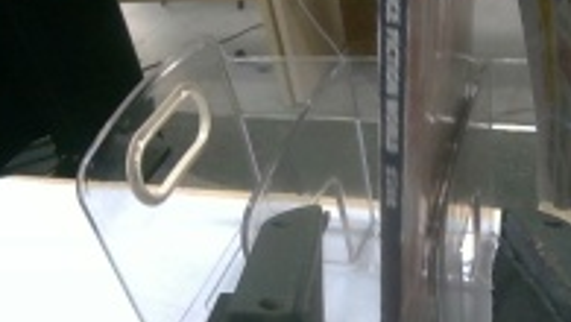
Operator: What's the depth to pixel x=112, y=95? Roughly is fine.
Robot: 1.67 meters
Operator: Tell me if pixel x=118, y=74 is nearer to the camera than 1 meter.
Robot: no
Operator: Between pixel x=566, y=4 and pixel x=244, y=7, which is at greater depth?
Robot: pixel x=244, y=7
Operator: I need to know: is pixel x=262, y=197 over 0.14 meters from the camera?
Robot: yes
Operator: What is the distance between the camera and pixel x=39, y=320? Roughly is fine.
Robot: 0.43 meters
